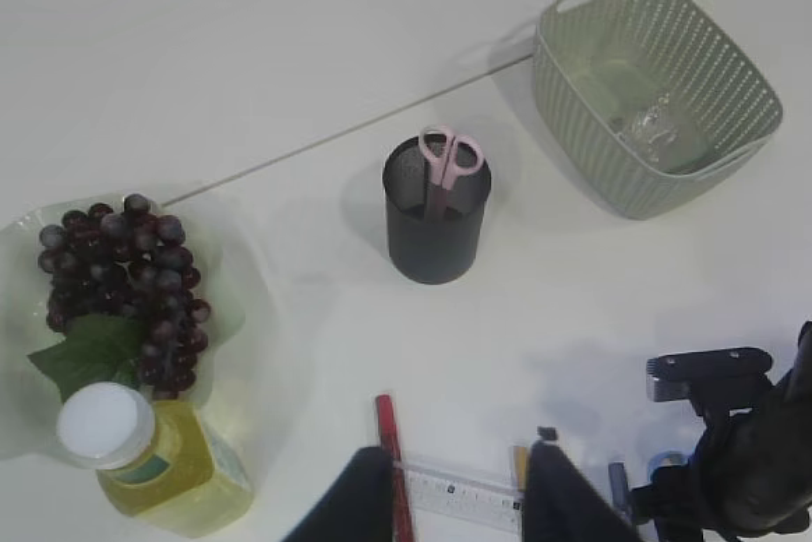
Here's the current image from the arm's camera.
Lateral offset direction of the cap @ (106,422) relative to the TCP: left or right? left
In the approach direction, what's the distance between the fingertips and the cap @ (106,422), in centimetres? ~18.9 cm
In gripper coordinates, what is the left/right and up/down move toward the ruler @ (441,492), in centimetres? 0.9 cm to the left; 24.4 cm down
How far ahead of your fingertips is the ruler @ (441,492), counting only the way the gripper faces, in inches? ~13.4 in
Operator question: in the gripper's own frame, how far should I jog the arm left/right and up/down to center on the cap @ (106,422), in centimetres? 16.7 cm to the left; 9.6 cm down
